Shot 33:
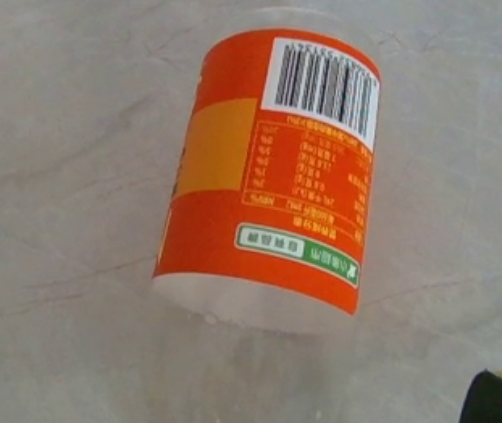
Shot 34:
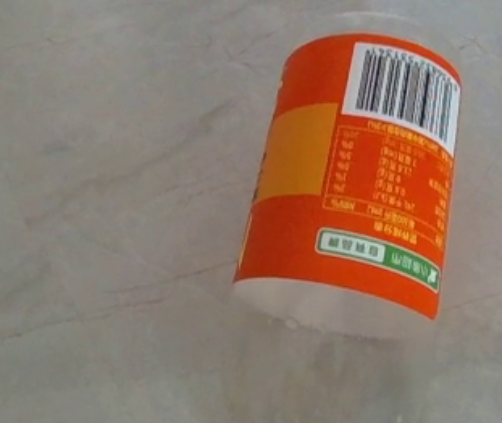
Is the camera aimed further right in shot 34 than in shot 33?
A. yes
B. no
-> B.
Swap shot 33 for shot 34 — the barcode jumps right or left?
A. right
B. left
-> A.
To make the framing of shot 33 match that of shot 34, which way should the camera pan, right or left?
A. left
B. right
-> A.
